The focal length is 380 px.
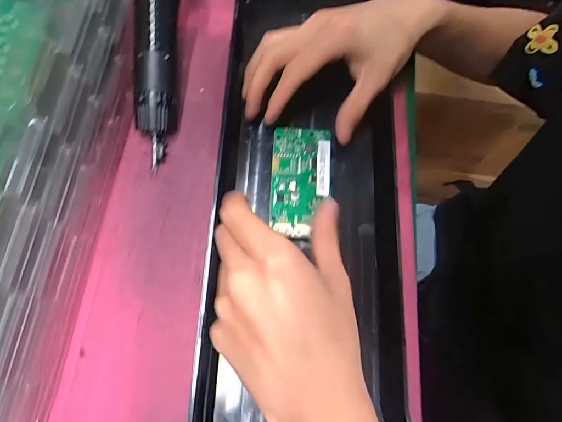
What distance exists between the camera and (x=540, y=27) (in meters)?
0.33

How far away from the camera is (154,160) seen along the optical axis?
324 millimetres

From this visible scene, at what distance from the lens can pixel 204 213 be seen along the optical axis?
0.31 meters

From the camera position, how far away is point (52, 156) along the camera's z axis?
247 millimetres

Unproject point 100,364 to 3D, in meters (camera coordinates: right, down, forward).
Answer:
(-0.129, 0.110, 0.270)

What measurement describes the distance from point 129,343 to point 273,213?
14.3cm

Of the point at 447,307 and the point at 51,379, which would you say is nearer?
the point at 51,379

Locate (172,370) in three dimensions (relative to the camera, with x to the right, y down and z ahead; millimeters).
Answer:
(-76, 112, 266)

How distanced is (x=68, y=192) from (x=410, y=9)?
29.5 centimetres

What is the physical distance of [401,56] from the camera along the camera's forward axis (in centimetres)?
29.9

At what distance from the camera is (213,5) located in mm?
368

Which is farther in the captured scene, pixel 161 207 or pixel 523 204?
pixel 523 204

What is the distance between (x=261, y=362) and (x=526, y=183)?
14.30 inches

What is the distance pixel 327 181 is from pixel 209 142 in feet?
0.36

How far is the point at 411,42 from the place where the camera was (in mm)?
301

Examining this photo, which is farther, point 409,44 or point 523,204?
point 523,204

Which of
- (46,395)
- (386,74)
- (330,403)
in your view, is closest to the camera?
(330,403)

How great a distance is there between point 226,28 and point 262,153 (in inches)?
5.55

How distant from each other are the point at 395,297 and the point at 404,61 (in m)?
0.21

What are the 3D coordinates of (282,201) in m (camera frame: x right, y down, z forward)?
(0.002, -0.007, 0.300)

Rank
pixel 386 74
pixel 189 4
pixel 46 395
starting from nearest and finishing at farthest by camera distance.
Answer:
pixel 46 395
pixel 386 74
pixel 189 4

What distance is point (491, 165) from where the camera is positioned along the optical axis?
83.7 centimetres

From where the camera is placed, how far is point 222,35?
366 mm
